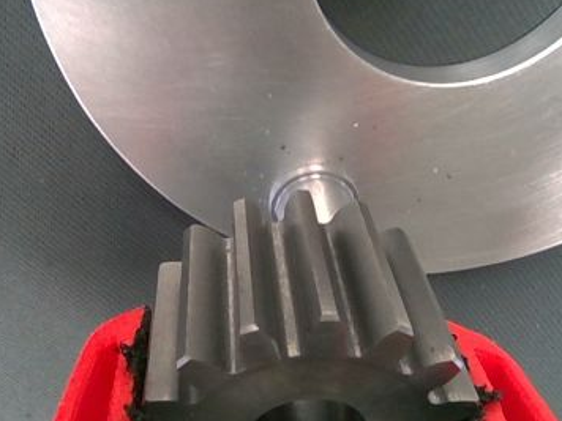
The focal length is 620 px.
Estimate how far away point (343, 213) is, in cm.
8.8
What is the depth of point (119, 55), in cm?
10.1
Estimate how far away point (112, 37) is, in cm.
10.0
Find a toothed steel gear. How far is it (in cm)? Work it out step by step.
Position in the image: (307, 387)
Opposite edges: (146, 388), (447, 331)
Size in pixels = sqrt((447 - 146)**2 + (388 - 331)**2) = 306 px
True size ~ 3.7 cm
Depth = focal length * true size / size in pixels = 620 * 3.7 / 306 = 7.5 cm
